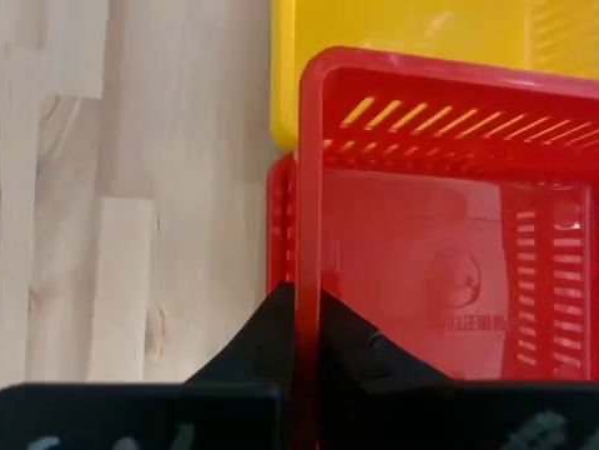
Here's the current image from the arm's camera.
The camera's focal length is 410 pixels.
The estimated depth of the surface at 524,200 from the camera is 19.1 cm.
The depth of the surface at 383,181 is 17.5 cm.
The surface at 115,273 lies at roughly 31.8 cm from the camera.
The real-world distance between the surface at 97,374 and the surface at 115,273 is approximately 8.4 cm.
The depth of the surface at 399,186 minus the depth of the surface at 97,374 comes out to -13.8 cm.
